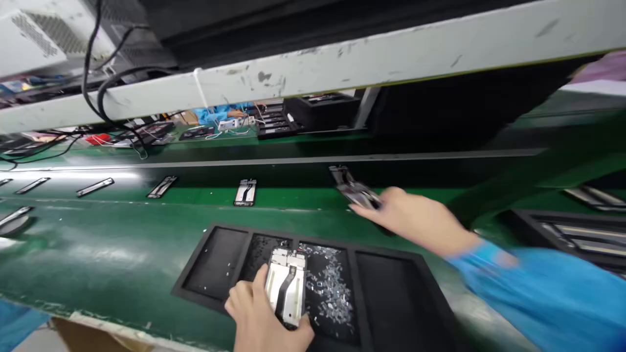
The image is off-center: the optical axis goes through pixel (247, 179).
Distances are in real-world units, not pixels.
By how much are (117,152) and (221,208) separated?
50.65 inches

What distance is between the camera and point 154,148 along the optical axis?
1.14 meters

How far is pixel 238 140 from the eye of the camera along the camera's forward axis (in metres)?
0.98

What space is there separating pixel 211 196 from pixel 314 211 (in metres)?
0.37

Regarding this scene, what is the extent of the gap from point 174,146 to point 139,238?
91.3 centimetres

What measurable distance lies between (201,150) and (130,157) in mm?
591

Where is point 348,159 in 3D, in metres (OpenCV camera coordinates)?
(0.430, -0.111, 0.665)

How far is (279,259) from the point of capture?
13.21 inches

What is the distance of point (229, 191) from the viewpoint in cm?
64.0

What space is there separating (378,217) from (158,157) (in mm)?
1367

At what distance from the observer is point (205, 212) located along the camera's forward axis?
0.53 metres

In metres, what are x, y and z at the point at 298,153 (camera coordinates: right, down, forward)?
(0.379, -0.255, 1.178)

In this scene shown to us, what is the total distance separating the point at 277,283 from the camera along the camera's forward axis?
0.990 ft

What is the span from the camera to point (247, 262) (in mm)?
376

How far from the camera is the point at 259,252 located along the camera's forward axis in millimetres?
389

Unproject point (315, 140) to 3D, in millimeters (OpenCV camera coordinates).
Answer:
(408, -312, 944)

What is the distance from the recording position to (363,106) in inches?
29.15
